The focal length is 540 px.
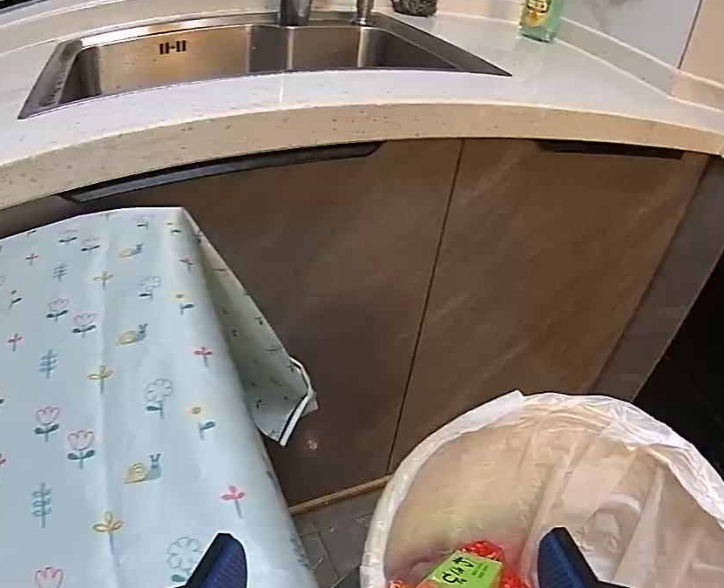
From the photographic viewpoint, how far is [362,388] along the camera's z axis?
76.8 cm

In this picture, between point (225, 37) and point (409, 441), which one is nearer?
point (225, 37)

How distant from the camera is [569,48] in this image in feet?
3.09

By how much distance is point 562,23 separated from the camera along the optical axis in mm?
977

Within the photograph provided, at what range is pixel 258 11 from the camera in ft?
2.86

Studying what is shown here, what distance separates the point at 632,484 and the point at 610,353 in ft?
2.62

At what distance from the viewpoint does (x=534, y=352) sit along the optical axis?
906mm

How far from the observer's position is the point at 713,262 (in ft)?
2.59

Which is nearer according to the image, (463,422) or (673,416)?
(463,422)

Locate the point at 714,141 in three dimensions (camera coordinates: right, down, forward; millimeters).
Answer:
(547, -271, 699)

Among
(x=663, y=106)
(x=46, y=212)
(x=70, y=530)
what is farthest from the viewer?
(x=663, y=106)

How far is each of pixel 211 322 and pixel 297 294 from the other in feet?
0.92

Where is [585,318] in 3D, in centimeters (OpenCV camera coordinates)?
(39.9, 3.3, 90.5)

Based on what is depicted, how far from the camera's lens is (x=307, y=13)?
0.83m

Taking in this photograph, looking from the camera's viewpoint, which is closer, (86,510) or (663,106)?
(86,510)

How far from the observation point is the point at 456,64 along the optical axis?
2.254ft

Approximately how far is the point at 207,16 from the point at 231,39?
0.08 metres

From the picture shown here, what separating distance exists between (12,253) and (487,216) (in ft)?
1.70

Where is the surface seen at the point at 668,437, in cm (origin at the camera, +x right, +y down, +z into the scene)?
(19.8, 8.6, 29.7)

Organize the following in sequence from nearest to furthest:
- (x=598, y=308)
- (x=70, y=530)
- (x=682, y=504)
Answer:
(x=70, y=530)
(x=682, y=504)
(x=598, y=308)

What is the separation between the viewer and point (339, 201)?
0.55 meters

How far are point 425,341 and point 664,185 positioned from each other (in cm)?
45.9

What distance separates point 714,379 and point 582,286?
0.32 metres
